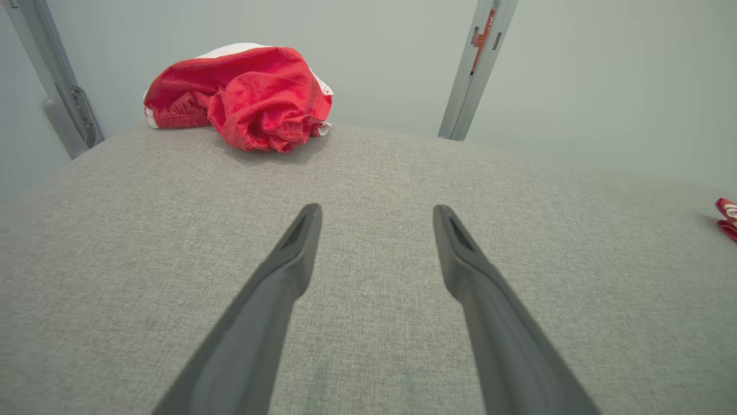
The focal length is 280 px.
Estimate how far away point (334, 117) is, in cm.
72.7
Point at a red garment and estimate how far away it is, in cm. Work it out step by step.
Pixel: (246, 88)
Opposite edges: (148, 90), (331, 102)
Span in pixels = √((331 - 148)² + (102 - 90)²) = 183 px
Physical span ≈ 21.5 cm
Depth = focal length · physical span / span in pixels = 280 · 21.5 / 183 = 32.9 cm
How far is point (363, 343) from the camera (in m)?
0.17
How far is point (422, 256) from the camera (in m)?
0.23
